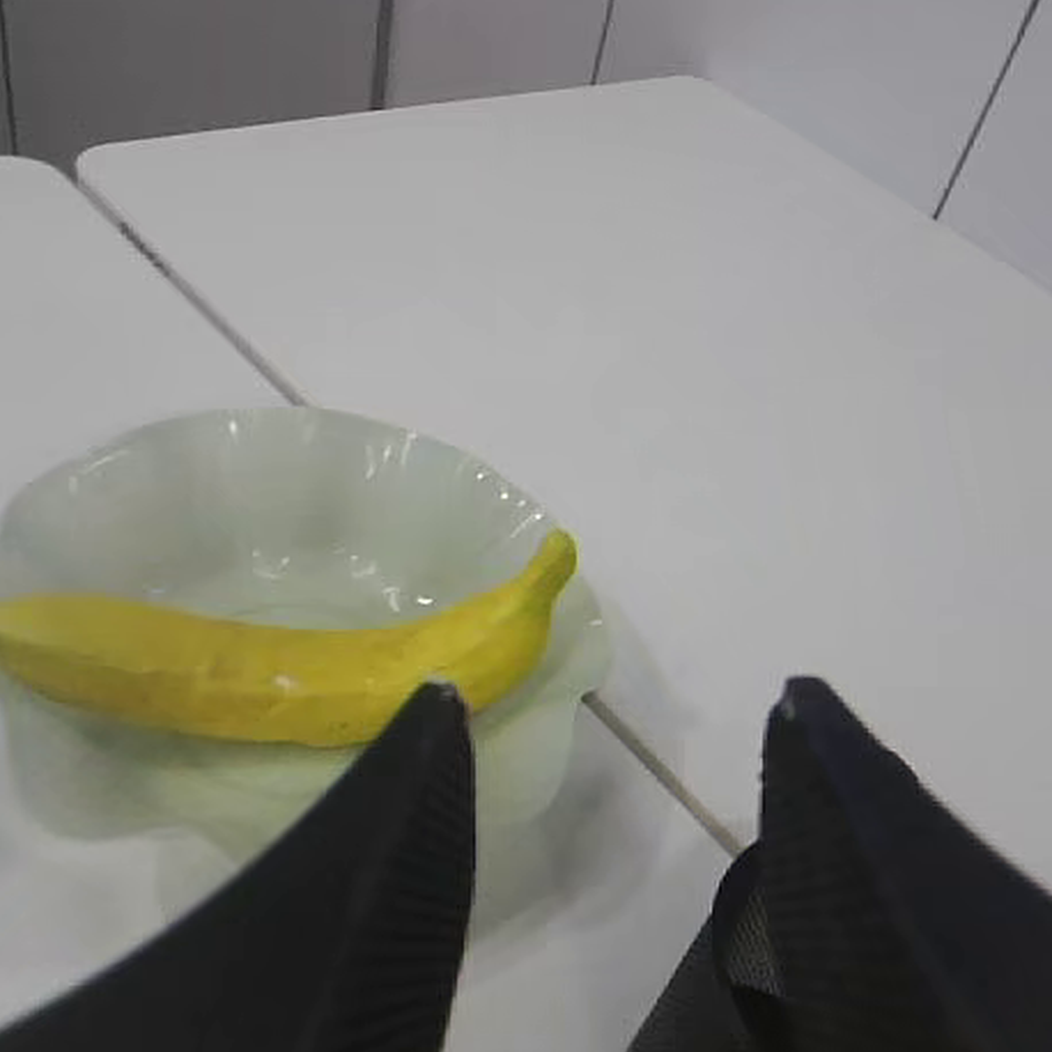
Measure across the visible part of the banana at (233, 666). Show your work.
True size ≈ 16.9 cm
Edges: (37, 691), (549, 626)
Apparent size = √((549 - 37)² + (691 - 626)²) = 516 px
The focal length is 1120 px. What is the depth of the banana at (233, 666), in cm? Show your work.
Depth = focal length × true size / apparent size = 1120 × 16.9 / 516 = 36.7 cm
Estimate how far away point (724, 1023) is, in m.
0.285
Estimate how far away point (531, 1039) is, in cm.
36.0
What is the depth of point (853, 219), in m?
0.925
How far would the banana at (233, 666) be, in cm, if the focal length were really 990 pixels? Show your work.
Depth = focal length × true size / apparent size = 990 × 16.9 / 516 = 32.4 cm
